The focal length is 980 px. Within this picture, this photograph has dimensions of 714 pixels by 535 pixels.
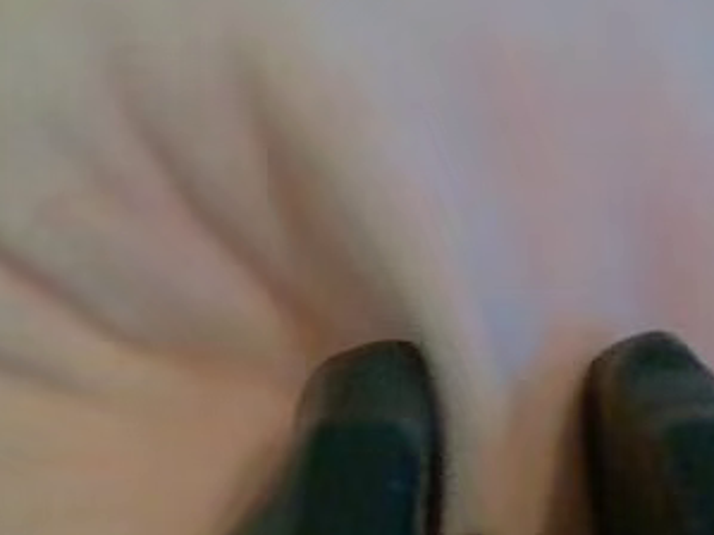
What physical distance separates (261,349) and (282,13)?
4.0 cm

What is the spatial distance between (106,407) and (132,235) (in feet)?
0.074

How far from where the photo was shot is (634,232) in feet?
0.372

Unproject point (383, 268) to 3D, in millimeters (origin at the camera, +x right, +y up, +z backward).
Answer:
(3, 0, -99)

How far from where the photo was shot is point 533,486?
9.0 centimetres

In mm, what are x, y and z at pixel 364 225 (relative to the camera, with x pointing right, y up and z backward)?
(1, 4, -102)

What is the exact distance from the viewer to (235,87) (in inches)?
4.62

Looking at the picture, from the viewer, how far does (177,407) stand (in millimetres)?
118

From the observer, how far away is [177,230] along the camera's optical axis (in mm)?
123

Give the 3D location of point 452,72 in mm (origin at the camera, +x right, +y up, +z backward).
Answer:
(11, 22, -113)

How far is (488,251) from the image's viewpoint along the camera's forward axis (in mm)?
101

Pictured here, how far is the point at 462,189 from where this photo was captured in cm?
10.4

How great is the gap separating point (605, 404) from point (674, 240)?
4.2cm

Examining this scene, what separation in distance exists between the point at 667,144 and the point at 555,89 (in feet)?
0.056

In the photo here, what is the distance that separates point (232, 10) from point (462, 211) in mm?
41

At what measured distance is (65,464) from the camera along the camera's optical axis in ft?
0.422

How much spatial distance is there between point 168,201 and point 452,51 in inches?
1.59

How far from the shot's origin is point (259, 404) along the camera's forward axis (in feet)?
0.359
